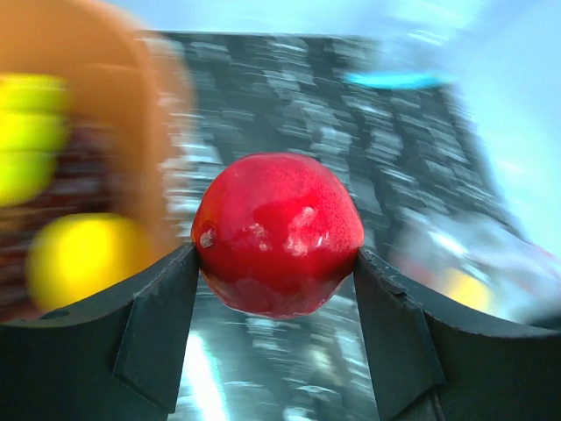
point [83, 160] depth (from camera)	0.298 m.
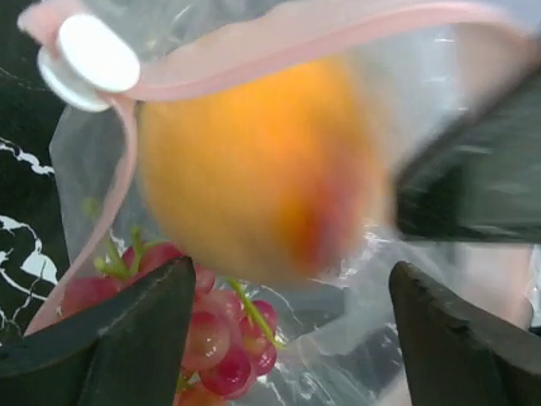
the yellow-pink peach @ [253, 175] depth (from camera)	0.130 m.
